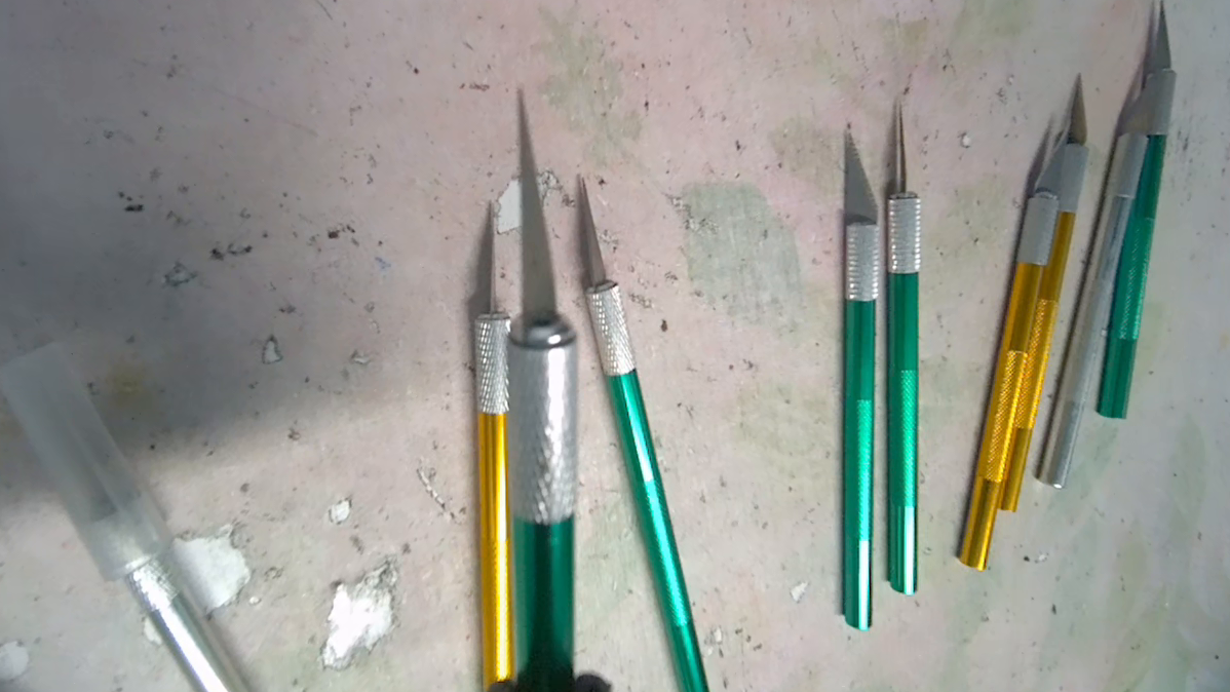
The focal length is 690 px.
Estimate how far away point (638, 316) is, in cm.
16.9
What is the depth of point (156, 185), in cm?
12.6
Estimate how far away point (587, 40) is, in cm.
15.5
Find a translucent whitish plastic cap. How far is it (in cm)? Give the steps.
Pixel: (44, 392)
Opposite edges: (24, 356), (140, 563)
Apparent size = √((140 − 24)² + (563 − 356)²) = 237 px
Physical size ≈ 3.9 cm
Depth = focal length × physical size / apparent size = 690 × 3.9 / 237 = 11.4 cm
